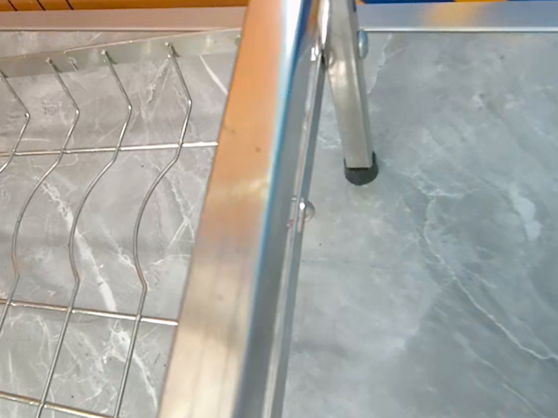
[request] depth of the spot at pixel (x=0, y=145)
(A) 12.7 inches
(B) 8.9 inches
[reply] A
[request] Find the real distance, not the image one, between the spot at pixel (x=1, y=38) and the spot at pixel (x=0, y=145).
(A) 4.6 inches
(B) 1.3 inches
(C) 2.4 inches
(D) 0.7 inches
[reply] A
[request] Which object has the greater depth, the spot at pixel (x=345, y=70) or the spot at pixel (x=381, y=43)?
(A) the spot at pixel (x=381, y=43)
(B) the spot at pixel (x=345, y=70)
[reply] A
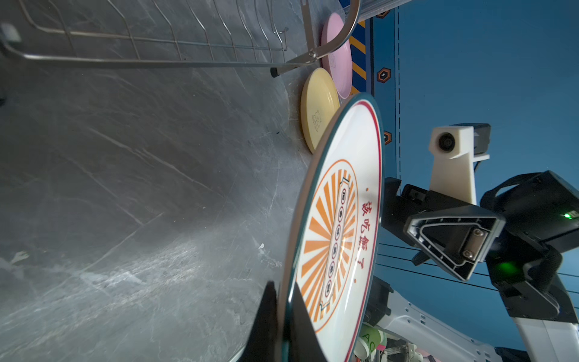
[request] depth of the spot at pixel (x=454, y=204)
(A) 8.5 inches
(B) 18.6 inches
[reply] A
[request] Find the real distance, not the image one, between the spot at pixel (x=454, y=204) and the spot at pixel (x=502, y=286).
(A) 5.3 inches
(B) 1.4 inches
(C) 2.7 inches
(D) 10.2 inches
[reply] A
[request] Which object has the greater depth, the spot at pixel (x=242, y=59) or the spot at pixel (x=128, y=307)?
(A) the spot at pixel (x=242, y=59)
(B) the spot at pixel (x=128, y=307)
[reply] A
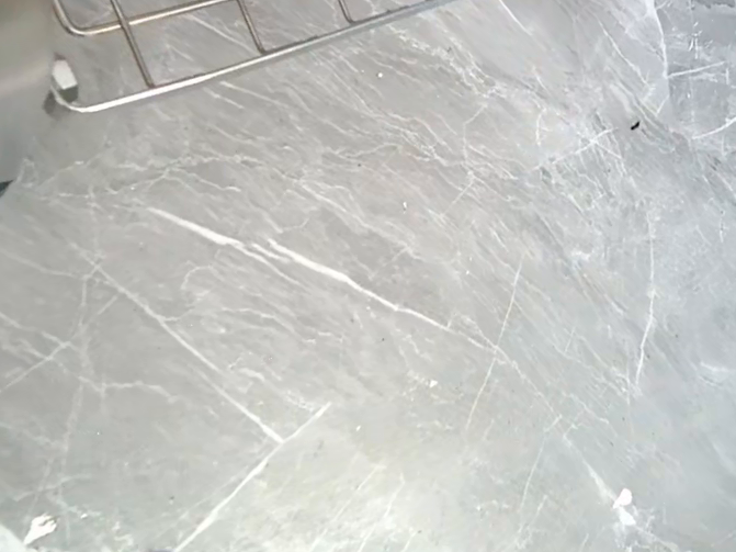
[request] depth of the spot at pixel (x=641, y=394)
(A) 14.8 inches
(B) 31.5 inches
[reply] A
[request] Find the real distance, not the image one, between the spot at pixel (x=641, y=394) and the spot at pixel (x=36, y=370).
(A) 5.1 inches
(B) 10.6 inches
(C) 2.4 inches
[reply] B
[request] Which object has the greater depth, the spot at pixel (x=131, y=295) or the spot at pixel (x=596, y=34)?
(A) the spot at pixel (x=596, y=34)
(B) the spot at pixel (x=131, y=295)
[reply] A
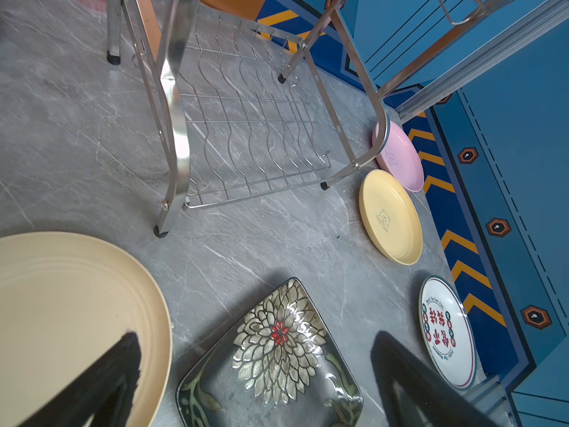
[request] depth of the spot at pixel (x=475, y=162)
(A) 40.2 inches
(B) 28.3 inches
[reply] B
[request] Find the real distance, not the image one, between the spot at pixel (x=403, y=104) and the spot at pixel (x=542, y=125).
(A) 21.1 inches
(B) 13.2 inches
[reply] B
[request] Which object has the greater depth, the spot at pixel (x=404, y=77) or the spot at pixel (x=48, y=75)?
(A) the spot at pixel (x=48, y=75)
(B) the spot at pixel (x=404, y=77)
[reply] B
